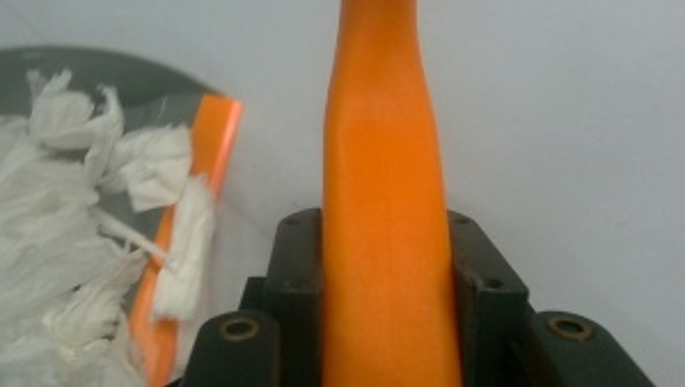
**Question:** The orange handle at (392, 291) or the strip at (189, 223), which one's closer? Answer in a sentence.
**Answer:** For the strip at (189, 223) versus the orange handle at (392, 291), closer to the camera is the orange handle.

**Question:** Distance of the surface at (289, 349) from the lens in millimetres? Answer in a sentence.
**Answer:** From where the picture was taken, the surface at (289, 349) is about 77 millimeters away.

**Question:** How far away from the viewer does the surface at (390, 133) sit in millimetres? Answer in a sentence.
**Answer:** The distance between the lens and the surface at (390, 133) is 99 millimeters.

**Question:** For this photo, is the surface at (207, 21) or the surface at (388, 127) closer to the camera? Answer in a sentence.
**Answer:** Between the surface at (207, 21) and the surface at (388, 127), the one that comes first in depth is the surface at (388, 127).

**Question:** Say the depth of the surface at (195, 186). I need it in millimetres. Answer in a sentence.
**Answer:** The surface at (195, 186) sits 189 millimeters from the camera.

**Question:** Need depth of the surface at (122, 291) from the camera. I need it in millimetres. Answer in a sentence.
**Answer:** The photo places the surface at (122, 291) at a depth of 172 millimeters.

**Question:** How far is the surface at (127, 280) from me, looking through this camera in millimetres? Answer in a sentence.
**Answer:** Seen from the camera, the surface at (127, 280) lies at a depth of 174 millimeters.

